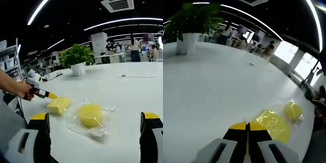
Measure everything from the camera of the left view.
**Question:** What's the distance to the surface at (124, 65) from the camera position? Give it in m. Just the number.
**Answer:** 0.805

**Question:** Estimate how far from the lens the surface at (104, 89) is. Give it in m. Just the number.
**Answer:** 0.399

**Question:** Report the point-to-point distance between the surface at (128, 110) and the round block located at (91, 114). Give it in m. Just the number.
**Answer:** 0.132

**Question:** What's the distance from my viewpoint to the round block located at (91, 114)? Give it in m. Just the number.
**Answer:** 0.204

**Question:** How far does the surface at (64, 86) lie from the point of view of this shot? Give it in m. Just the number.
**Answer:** 0.600

